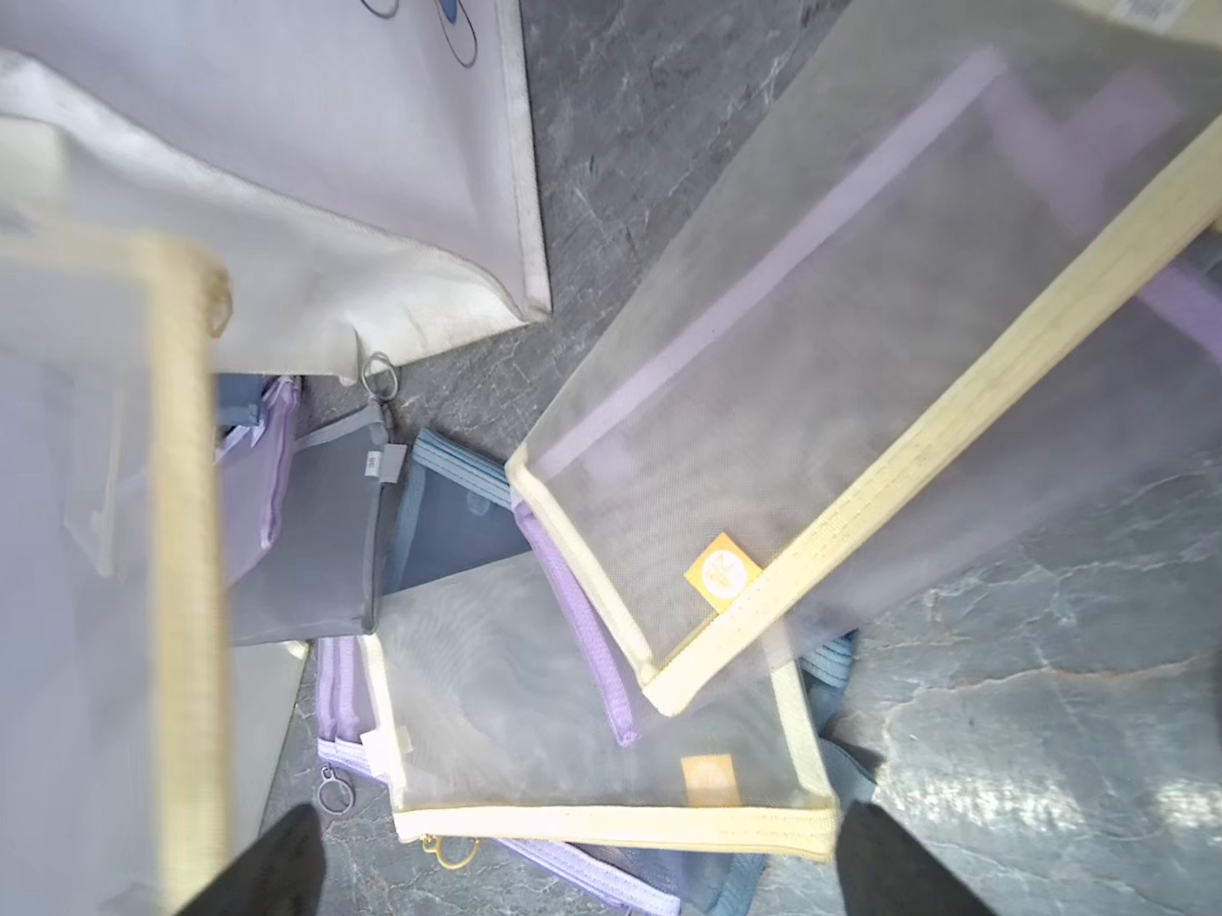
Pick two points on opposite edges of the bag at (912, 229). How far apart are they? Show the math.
Physical span ≈ 15.7 cm
Edge pixels: (818, 52), (1061, 510)
Span in the image = √((1061 − 818)² + (510 − 52)²) = 518 px
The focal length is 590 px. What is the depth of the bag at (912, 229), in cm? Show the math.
Depth = focal length × physical span / span in the image = 590 × 15.7 / 518 = 17.9 cm
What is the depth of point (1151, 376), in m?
0.160
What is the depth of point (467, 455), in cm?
29.6
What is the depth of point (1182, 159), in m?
0.127
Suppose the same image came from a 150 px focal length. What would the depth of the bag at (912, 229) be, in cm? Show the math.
Depth = focal length × physical span / span in the image = 150 × 15.7 / 518 = 4.5 cm
